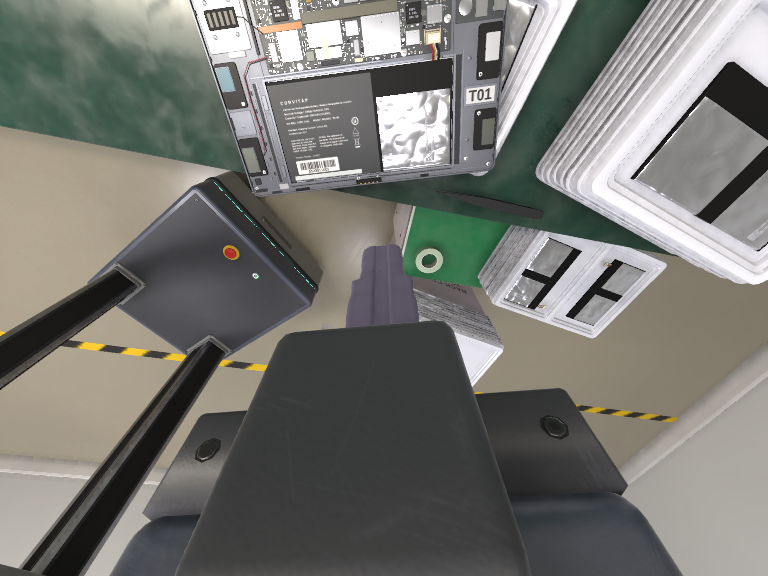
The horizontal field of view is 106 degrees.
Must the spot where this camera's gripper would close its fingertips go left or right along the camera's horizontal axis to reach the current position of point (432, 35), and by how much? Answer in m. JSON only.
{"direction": "right", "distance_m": 0.038}

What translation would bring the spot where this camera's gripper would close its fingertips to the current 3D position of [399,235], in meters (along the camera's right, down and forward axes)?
(0.045, -0.134, 0.664)

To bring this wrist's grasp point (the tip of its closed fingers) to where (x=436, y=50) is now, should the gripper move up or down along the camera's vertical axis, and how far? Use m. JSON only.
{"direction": "up", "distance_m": 0.172}

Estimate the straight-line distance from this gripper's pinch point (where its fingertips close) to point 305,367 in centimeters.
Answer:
12.8

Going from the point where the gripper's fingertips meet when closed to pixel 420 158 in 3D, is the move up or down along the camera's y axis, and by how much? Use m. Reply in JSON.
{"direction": "up", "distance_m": 0.106}

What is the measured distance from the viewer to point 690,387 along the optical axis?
160.1 cm

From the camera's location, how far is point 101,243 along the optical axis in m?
1.136

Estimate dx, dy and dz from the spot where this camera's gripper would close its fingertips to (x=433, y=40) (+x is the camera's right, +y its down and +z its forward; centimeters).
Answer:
(3.9, -17.5, 5.6)

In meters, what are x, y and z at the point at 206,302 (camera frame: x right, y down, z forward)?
(-0.596, 0.049, 0.971)

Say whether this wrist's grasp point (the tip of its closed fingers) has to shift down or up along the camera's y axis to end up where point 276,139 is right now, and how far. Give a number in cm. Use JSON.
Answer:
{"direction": "up", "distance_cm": 11.9}

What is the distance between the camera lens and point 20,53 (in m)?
0.246

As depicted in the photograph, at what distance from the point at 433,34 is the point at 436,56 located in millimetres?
15

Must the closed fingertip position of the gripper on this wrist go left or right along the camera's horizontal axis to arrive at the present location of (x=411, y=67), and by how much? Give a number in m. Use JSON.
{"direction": "right", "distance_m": 0.023}

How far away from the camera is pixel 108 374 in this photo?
1519 mm

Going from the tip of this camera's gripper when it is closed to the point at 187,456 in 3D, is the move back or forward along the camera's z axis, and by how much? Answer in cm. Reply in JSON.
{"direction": "back", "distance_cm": 11.1}

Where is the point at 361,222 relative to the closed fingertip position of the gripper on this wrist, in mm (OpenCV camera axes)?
(-85, -232, 930)

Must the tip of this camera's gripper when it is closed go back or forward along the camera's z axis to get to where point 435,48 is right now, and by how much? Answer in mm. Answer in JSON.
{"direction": "forward", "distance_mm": 61}

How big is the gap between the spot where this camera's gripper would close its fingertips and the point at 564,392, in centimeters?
12.0
